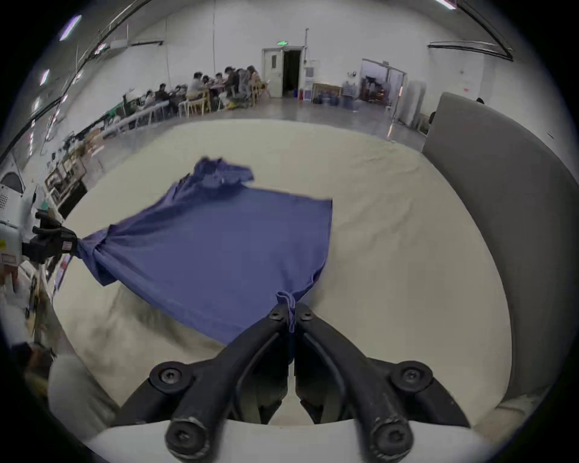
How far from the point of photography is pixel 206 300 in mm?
184

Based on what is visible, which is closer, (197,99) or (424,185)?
(424,185)

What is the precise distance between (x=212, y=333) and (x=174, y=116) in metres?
6.532

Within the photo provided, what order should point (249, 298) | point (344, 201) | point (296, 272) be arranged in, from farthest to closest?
point (344, 201) > point (296, 272) > point (249, 298)

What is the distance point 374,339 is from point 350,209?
30.8cm

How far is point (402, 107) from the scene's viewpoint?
4.227 metres

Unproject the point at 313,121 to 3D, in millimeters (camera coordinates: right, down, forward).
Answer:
(455, -2069, 2780)

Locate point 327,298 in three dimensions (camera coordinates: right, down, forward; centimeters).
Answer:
(6.4, 11.4, 27.4)

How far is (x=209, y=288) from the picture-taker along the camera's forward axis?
7.61 inches

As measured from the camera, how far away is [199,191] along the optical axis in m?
0.415

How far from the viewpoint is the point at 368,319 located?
0.247 m

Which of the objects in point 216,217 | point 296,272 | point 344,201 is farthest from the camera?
point 344,201

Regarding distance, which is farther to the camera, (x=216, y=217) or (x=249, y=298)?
(x=216, y=217)

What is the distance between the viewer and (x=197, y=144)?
2.282ft

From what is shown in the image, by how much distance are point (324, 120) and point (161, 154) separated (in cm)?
323.3

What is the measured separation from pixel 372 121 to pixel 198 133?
15.224 feet

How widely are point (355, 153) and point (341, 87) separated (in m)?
5.746

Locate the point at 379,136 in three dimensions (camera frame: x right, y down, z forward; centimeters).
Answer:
(172.9, -183.2, 268.8)

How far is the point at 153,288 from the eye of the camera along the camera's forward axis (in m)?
0.229

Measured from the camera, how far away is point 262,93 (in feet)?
14.376

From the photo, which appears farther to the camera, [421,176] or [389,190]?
[421,176]

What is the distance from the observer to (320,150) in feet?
2.144

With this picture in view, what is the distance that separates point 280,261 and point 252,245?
0.051 meters
